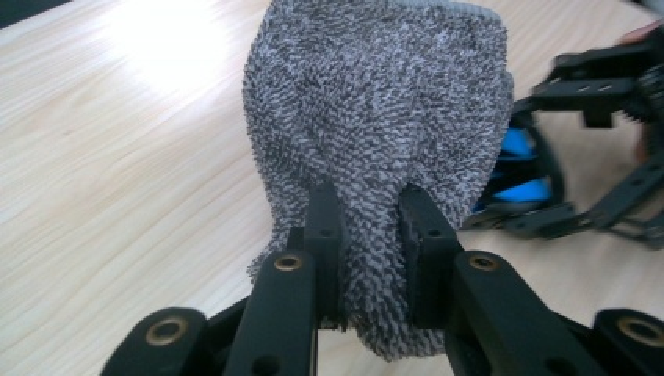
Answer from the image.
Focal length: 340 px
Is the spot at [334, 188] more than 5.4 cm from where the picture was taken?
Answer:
yes
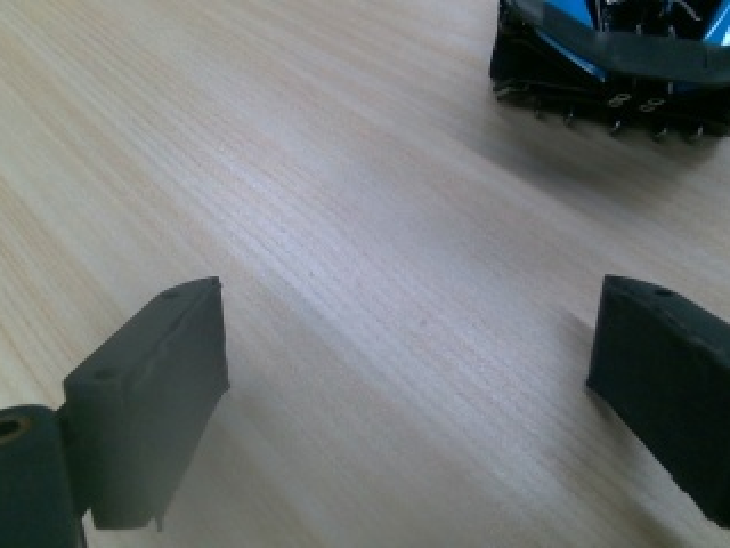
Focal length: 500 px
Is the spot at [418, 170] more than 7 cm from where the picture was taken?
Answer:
yes
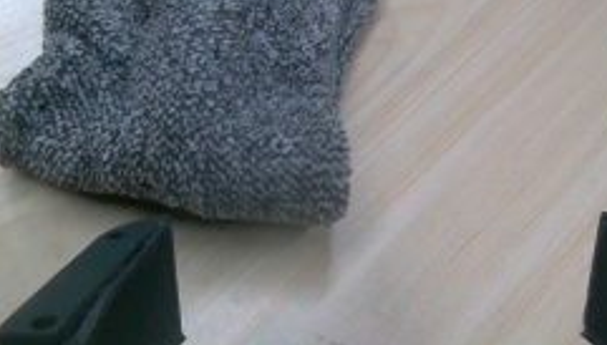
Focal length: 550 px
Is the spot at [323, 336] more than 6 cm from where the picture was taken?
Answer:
yes
